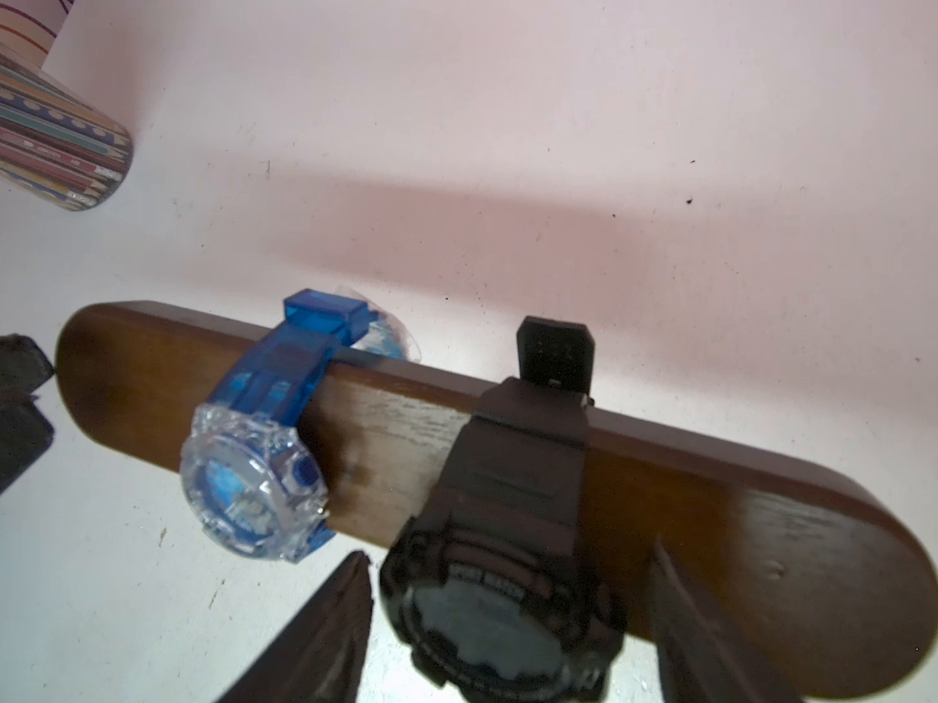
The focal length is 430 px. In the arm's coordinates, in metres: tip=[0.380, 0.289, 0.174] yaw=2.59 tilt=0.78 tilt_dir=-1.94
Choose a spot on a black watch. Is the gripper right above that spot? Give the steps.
Black watch: pixel (499, 602)
Spot straight below the gripper: (516, 572)
Error right in the image ≈ 0.001 m
Error up in the image ≈ -0.001 m
Image right, in the arm's axes = (cos(yaw), sin(yaw)) = (cos(2.59), sin(2.59)) = (-0.852, 0.524)
Image up, in the arm's axes = (-sin(yaw), cos(yaw)) = (-0.524, -0.852)
Move = error right · image right + error up · image up = 0.001 · (-0.852, 0.524) + (-0.001) · (-0.524, -0.852) = (0.000, 0.001) m
New position = tip + move = (0.380, 0.289) + (0.000, 0.001) = (0.380, 0.290) m
Length of the move = √(0.000² + 0.001²) = 0.001 m
Lined up (within 0.02 m)? 0.001 < 0.02, so yes
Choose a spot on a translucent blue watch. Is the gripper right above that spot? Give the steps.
Translucent blue watch: pixel (250, 484)
Spot straight below the gripper: (516, 572)
Error right in the image ≈ -0.063 m
Error up in the image ≈ 0.016 m
Image right, in the arm's axes = (cos(yaw), sin(yaw)) = (cos(2.59), sin(2.59)) = (-0.852, 0.524)
Image up, in the arm's axes = (-sin(yaw), cos(yaw)) = (-0.524, -0.852)
Move = error right · image right + error up · image up = -0.063 · (-0.852, 0.524) + 0.016 · (-0.524, -0.852) = (0.045, -0.047) m
New position = tip + move = (0.380, 0.289) + (0.045, -0.047) = (0.425, 0.242) m
Length of the move = √(0.045² + (-0.047)²) = 0.065 m
Lined up (within 0.02 m)? 0.065 ≥ 0.02, so no
